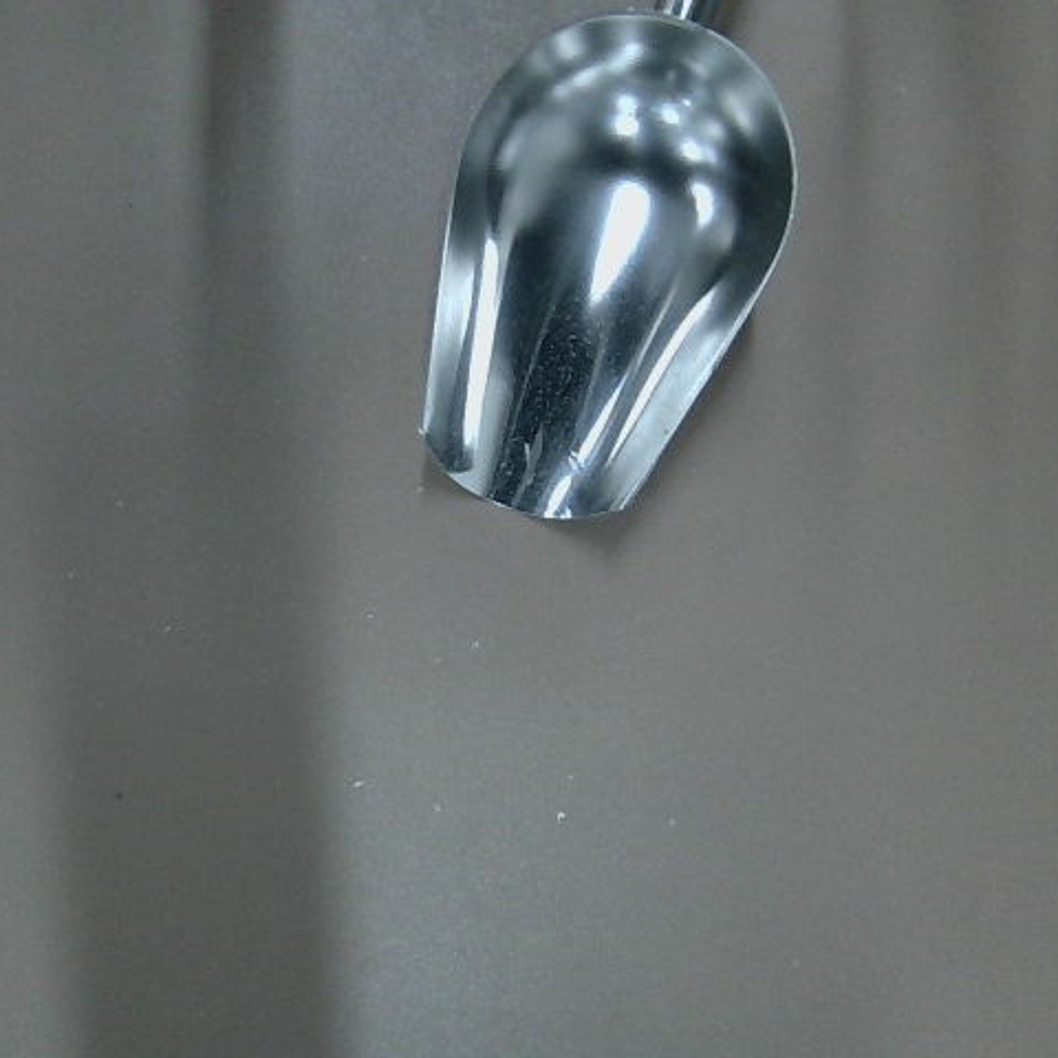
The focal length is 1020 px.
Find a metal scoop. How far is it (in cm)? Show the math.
Location: (622, 192)
Endpoints: (451, 223), (762, 286)
Span in pixels = sqrt((762 - 451)^2 + (286 - 223)^2) = 317 px
Physical span: about 9.6 cm
Depth = focal length * physical span / span in pixels = 1020 * 9.6 / 317 = 30.9 cm
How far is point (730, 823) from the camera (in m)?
0.335
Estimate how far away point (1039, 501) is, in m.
0.333
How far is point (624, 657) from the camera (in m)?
0.333
